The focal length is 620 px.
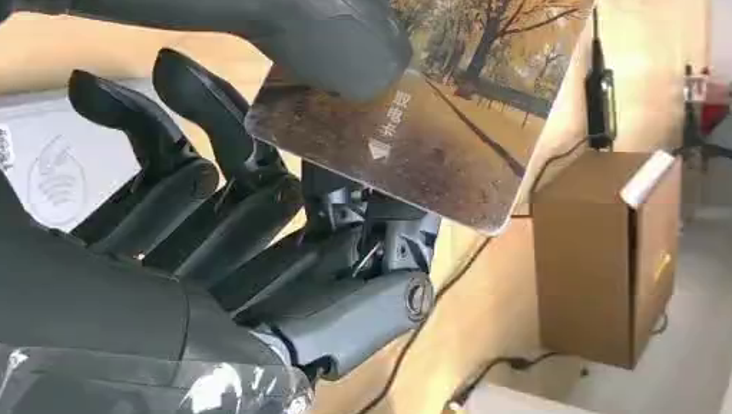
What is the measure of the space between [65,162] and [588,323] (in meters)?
0.635

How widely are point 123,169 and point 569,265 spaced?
1.854 ft

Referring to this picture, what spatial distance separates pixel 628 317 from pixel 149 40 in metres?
0.602

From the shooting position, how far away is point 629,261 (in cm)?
69.3

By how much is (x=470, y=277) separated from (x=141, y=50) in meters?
0.434

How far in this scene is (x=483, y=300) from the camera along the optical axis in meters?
0.695

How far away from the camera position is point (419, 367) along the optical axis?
607 mm

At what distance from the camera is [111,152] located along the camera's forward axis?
32.5cm

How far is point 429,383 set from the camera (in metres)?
0.626

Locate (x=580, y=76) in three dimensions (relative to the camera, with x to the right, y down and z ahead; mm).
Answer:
(288, -175, 811)

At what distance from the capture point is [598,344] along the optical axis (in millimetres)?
760

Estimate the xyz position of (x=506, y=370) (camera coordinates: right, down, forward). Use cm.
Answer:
(16.9, 19.5, 75.3)

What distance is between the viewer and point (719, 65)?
1324 millimetres

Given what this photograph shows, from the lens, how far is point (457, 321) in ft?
2.151

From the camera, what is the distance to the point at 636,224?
668mm

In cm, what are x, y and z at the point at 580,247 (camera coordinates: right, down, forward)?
(25.3, 4.7, 72.7)
